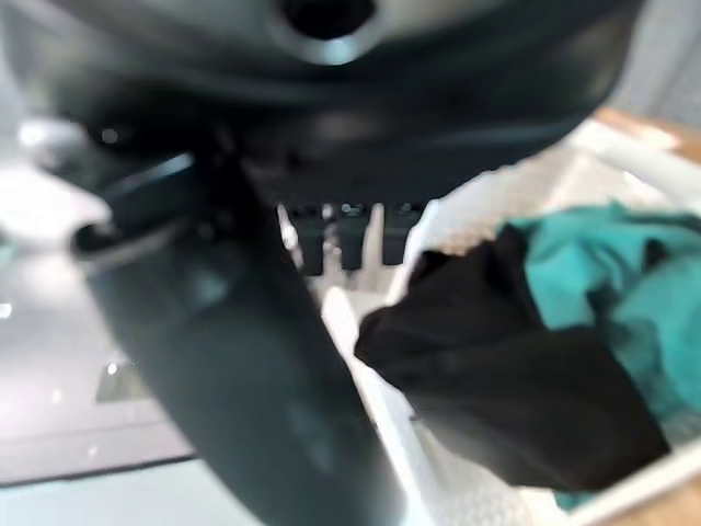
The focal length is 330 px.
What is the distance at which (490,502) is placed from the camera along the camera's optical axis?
361 mm

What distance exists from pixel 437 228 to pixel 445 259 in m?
0.039

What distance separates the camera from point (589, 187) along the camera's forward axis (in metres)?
0.286

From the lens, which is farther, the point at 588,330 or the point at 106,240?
the point at 588,330

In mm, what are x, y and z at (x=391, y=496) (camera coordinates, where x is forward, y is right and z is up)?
(91, 12, -61)

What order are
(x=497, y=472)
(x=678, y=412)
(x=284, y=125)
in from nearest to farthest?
(x=284, y=125) < (x=678, y=412) < (x=497, y=472)

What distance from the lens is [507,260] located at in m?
0.273

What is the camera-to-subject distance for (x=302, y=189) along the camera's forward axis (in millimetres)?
83

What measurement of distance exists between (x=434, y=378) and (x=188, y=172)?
0.238 metres

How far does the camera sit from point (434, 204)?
1.005 feet

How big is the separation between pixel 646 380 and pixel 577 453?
64mm

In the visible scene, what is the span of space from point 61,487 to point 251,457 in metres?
0.438

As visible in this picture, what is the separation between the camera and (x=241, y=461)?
0.239 ft

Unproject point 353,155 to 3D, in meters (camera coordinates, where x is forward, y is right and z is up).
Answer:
(0.064, 0.001, 0.024)

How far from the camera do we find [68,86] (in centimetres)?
6.5

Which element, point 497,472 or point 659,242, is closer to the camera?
point 659,242

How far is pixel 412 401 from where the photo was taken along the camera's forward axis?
0.900 ft
